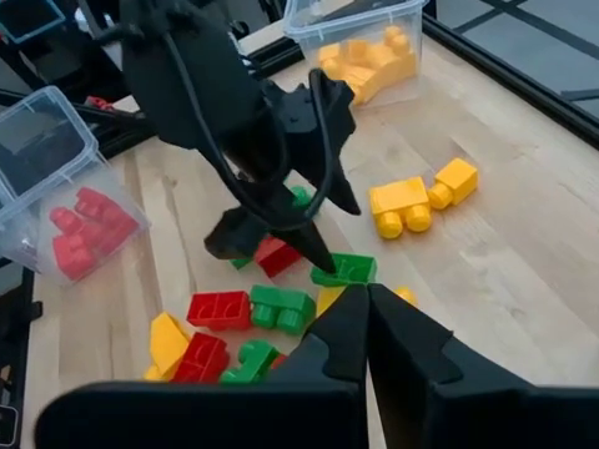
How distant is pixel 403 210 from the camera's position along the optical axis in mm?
437

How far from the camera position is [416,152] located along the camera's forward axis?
1.707ft

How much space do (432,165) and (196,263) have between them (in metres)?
0.33

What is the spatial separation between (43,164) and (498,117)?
0.70 metres

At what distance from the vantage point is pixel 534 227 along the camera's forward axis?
15.88 inches

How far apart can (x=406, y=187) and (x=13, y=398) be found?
51.9cm

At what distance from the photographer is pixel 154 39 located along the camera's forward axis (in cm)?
22.1

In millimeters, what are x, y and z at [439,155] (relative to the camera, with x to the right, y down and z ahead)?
(180, -89, 504)

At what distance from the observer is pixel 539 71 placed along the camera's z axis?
1.69 m

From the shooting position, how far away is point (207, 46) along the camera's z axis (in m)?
0.23

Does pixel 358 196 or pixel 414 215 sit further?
pixel 358 196

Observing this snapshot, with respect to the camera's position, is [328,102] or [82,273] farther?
[82,273]

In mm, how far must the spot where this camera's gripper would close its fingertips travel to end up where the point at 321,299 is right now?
305

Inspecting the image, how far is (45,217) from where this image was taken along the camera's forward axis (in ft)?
1.63

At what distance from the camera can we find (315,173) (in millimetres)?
292

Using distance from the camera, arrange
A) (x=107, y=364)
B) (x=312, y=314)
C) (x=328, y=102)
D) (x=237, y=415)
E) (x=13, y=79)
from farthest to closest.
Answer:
1. (x=13, y=79)
2. (x=107, y=364)
3. (x=312, y=314)
4. (x=328, y=102)
5. (x=237, y=415)

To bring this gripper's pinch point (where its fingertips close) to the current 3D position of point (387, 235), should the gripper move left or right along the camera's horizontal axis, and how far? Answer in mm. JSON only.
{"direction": "right", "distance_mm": 79}

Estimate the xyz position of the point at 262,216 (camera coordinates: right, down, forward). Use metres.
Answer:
(-0.024, -0.005, 0.275)

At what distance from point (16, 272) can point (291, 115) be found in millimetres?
2227

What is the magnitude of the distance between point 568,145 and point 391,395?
0.49 m

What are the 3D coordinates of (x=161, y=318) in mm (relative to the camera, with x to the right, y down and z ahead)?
(-150, 104, 453)

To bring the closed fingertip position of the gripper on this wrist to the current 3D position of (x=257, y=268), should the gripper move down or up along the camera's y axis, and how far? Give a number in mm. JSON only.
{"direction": "down", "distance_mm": 34}

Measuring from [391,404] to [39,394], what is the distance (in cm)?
54.4

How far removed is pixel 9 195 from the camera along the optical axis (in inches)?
25.62

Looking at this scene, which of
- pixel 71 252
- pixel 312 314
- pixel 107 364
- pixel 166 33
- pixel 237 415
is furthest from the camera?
pixel 71 252

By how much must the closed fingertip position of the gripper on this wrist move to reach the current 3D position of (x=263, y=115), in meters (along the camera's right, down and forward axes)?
(-0.040, -0.087, 0.145)

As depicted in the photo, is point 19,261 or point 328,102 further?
point 19,261
